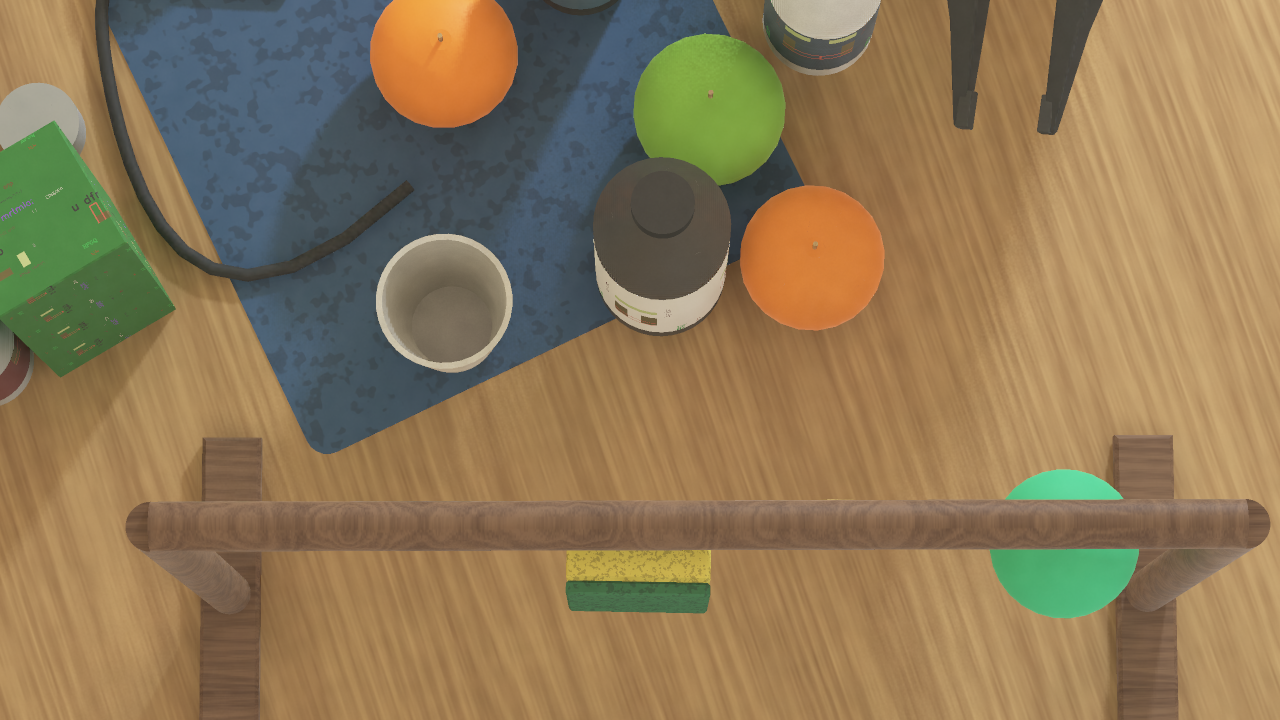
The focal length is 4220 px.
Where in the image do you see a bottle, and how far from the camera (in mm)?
(661, 245), 1993 mm

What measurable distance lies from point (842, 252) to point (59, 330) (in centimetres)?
39.0

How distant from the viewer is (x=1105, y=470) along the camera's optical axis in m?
2.161

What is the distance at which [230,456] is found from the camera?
7.054 ft

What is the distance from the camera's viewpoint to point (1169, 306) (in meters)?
2.173

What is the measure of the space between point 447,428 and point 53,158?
29.2 centimetres

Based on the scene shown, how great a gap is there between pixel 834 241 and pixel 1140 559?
0.227 metres

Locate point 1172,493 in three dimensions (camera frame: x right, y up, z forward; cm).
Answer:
(27.1, -6.8, 214.9)

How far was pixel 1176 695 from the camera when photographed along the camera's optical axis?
7.004ft

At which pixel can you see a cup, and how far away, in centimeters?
(444, 302), 216.8 centimeters

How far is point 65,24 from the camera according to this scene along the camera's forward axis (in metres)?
2.193

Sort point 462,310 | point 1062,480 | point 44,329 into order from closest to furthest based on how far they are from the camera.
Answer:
1. point 1062,480
2. point 44,329
3. point 462,310

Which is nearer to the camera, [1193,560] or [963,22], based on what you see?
[1193,560]

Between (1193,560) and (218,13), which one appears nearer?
(1193,560)

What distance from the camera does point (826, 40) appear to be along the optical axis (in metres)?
2.103

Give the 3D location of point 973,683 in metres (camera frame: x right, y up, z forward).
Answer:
(0.170, -0.165, 2.146)

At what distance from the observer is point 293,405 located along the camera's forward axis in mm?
2165

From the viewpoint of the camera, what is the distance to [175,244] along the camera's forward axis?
2.170 metres

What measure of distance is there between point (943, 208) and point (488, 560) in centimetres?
29.7
